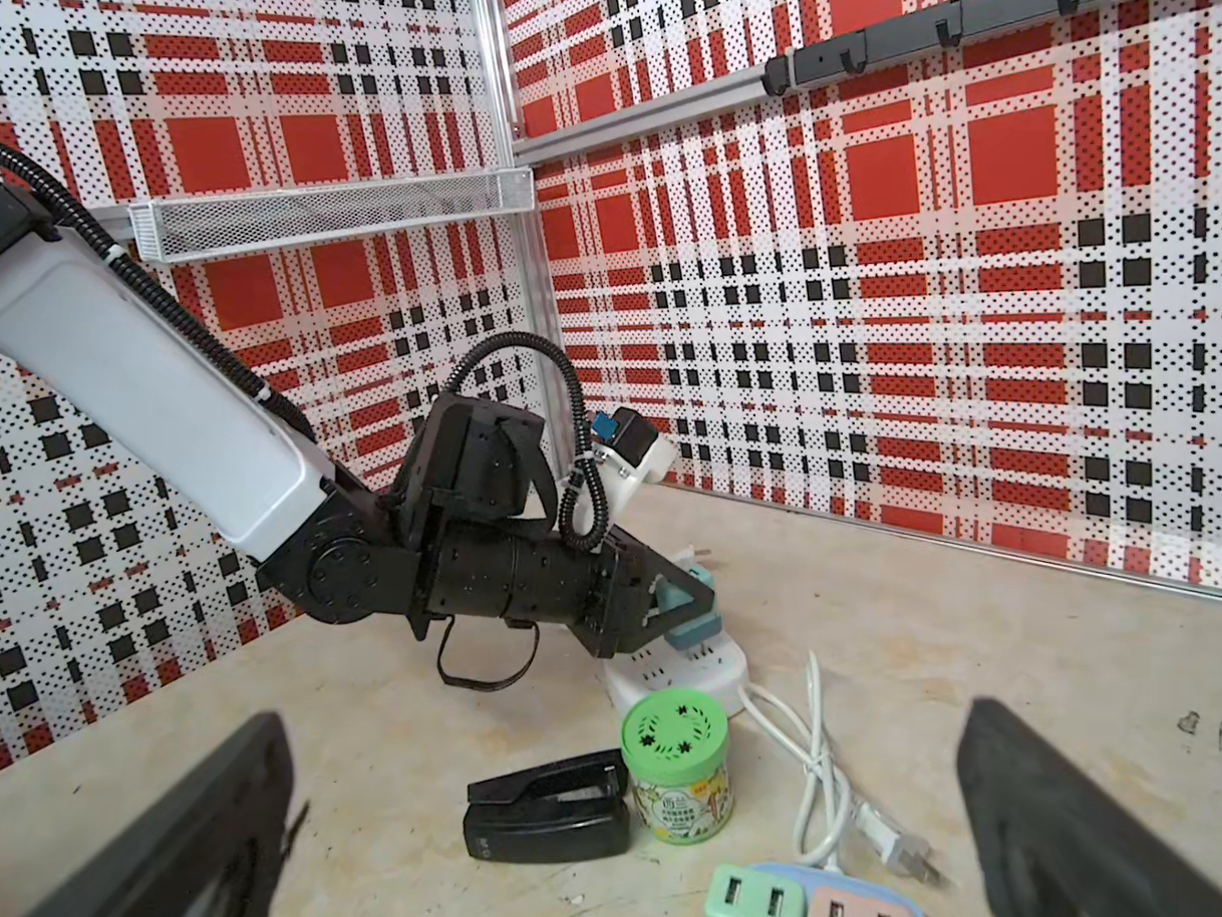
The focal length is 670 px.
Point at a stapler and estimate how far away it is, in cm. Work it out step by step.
Position in the image: (547, 814)
Edges: (463, 827), (623, 800)
Apparent span = √((623 − 463)² + (827 − 800)²) = 162 px
Actual span ≈ 9.9 cm
Depth = focal length × actual span / apparent span = 670 × 9.9 / 162 = 40.9 cm
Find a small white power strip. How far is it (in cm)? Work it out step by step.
Position in the image: (707, 667)
Edges: (602, 673), (747, 673)
Apparent span = 747 − 602 = 145 px
Actual span ≈ 10.8 cm
Depth = focal length × actual span / apparent span = 670 × 10.8 / 145 = 49.9 cm
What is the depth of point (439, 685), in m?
0.585
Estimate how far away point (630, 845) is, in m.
0.406
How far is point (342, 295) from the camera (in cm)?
83.3
